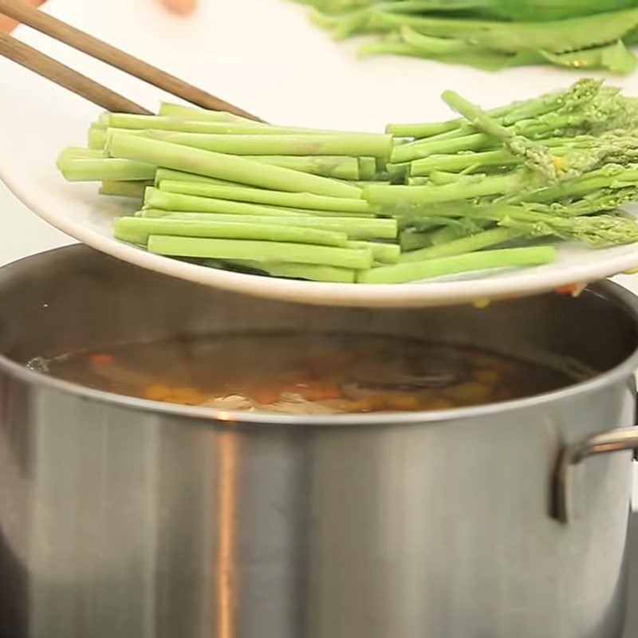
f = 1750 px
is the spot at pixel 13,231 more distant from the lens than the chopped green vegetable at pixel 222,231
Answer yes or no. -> Yes
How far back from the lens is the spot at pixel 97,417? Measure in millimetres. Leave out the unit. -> 528
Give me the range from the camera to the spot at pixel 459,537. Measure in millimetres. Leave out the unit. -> 534
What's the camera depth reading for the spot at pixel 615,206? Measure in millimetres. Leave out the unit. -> 617
